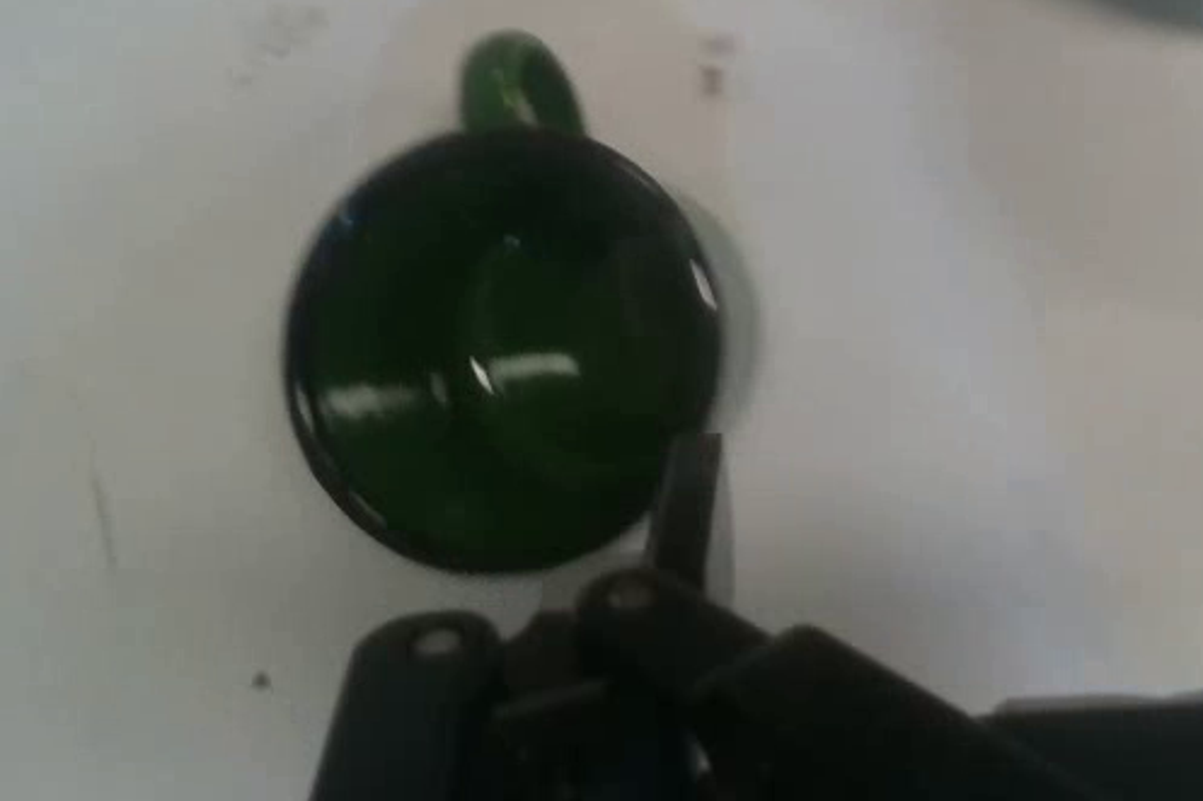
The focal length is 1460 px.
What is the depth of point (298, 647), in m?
0.373
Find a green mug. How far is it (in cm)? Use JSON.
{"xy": [504, 349], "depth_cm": 36.3}
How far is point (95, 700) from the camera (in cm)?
37.9
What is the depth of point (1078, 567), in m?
0.344
